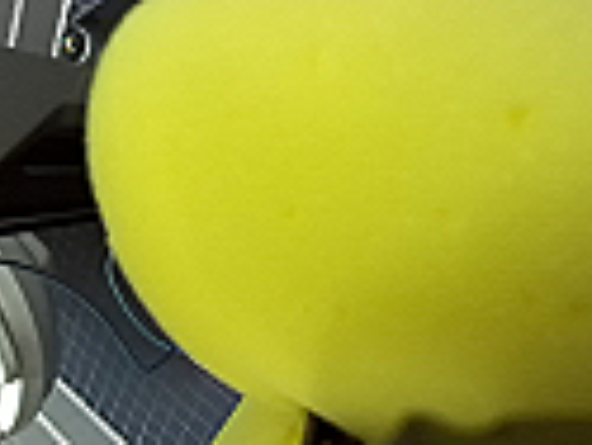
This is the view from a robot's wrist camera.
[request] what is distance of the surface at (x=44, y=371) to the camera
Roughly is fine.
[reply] about 53 cm
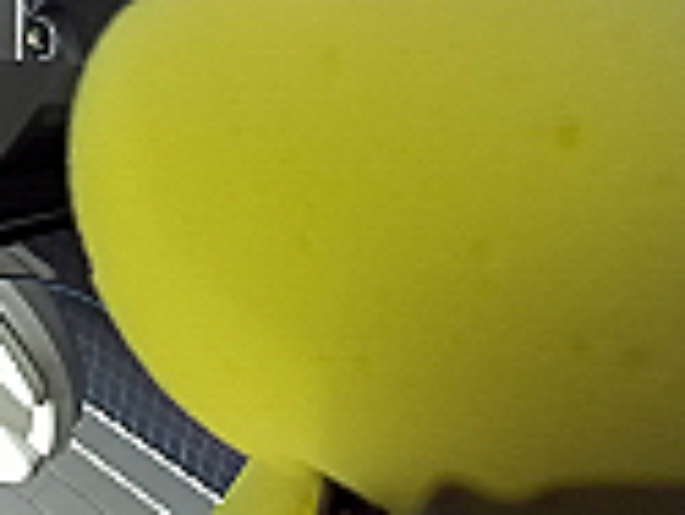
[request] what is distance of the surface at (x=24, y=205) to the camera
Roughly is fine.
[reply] about 22 cm
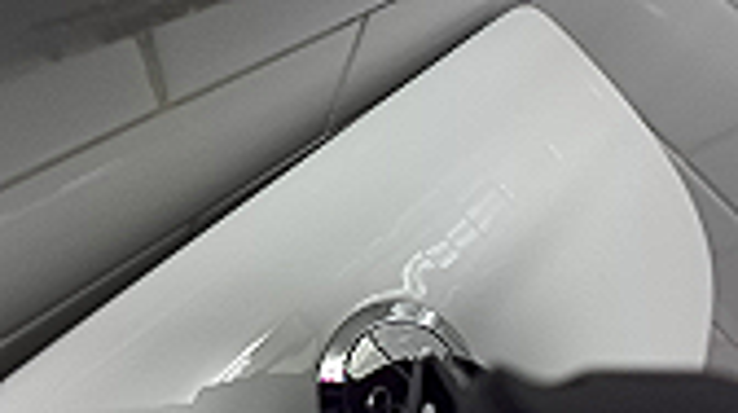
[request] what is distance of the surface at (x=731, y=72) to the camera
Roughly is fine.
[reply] about 23 cm
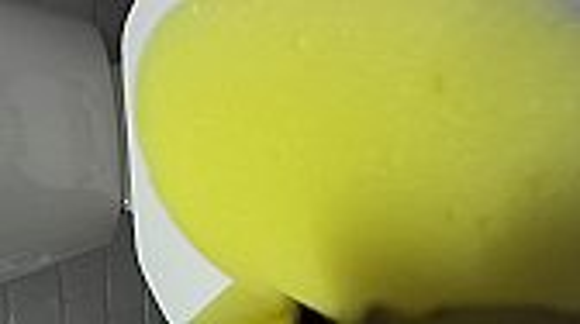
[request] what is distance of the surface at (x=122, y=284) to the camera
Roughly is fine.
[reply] about 68 cm
